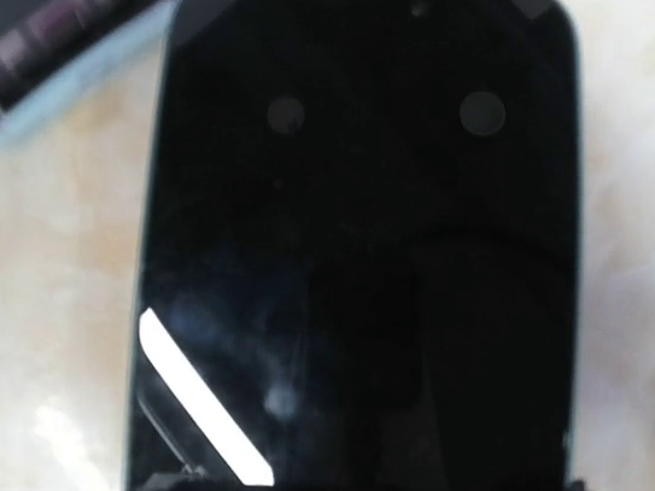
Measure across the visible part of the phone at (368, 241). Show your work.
Physical size ≈ 6.8 cm
Opposite edges: (145, 232), (576, 251)
Size in the image = √((576 - 145)² + (251 - 232)²) = 431 px
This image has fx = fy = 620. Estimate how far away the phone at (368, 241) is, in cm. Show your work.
Depth = focal length · physical size / size in the image = 620 · 6.8 / 431 = 9.8 cm
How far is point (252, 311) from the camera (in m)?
0.09
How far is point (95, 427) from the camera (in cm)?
13.2
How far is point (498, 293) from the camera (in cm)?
9.1
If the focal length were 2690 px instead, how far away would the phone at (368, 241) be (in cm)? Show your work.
Depth = focal length · physical size / size in the image = 2690 · 6.8 / 431 = 42.4 cm
